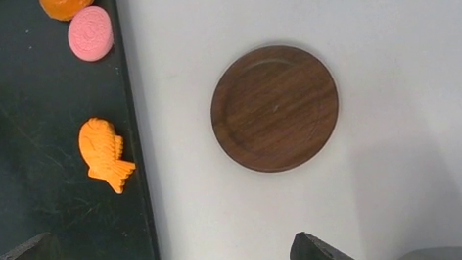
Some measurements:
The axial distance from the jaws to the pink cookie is 0.242 m.
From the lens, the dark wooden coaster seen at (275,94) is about 0.297 m away.
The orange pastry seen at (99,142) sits 0.206 m from the gripper's fingertips.
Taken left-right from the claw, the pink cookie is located 0.074 m to the left.
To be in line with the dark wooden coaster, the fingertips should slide 0.069 m to the right.
